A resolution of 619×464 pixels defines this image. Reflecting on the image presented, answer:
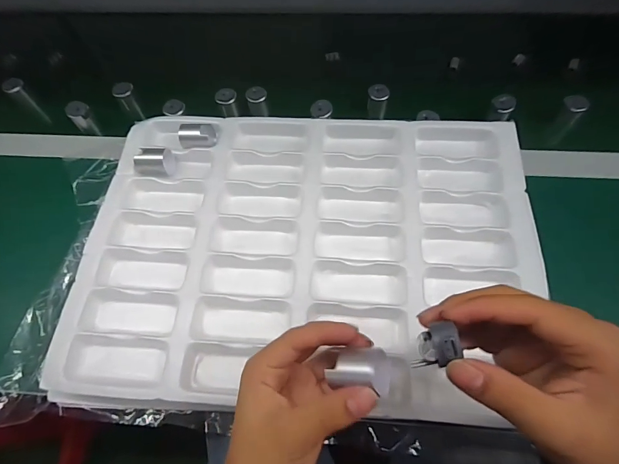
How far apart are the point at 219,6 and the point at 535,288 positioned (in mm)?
1087

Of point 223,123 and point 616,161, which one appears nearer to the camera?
point 223,123

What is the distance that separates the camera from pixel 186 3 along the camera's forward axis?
1.015m

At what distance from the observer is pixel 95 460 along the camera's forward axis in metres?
0.924

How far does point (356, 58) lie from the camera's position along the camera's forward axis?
1.040 meters

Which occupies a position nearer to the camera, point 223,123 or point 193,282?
point 193,282

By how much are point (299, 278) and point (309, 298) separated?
0.023 metres

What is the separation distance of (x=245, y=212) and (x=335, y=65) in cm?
82.0

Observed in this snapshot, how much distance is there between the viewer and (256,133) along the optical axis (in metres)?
0.450

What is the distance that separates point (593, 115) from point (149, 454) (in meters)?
1.270

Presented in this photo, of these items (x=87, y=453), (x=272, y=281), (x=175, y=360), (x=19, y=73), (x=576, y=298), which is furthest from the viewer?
(x=87, y=453)

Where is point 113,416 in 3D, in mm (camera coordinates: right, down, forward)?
(-188, 176, 349)

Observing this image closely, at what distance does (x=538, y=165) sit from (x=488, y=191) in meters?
0.474

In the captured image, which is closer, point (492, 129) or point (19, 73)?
point (492, 129)

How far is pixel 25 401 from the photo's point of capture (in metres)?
0.359

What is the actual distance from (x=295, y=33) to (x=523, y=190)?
898mm

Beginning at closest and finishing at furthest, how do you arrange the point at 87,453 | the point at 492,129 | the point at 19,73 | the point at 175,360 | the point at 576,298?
the point at 175,360
the point at 492,129
the point at 19,73
the point at 576,298
the point at 87,453

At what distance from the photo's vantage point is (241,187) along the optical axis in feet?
1.395

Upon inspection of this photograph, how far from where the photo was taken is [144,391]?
32.0 centimetres

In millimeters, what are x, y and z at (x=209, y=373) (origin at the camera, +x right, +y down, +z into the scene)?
(-93, 131, 339)

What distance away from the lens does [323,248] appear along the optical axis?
1.265ft

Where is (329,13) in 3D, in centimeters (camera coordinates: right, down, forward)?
(5.6, -60.8, 101.7)

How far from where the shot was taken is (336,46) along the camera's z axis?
1054mm
